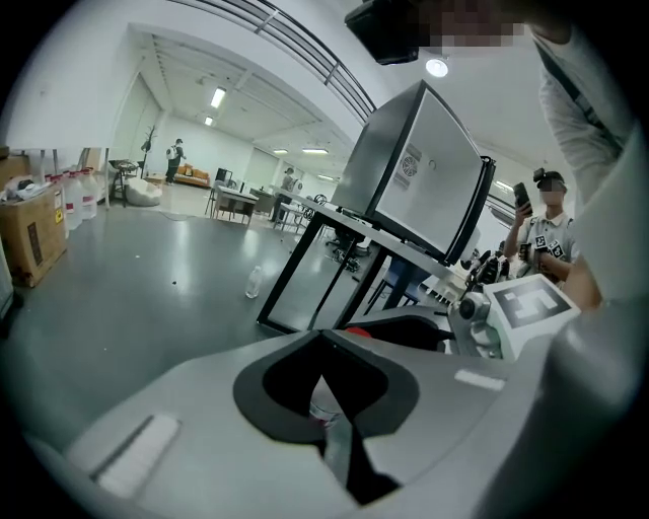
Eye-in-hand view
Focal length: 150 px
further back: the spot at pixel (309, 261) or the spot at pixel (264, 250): the spot at pixel (309, 261)
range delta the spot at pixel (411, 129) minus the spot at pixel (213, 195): -8.1 feet
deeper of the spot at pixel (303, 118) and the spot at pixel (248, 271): the spot at pixel (303, 118)
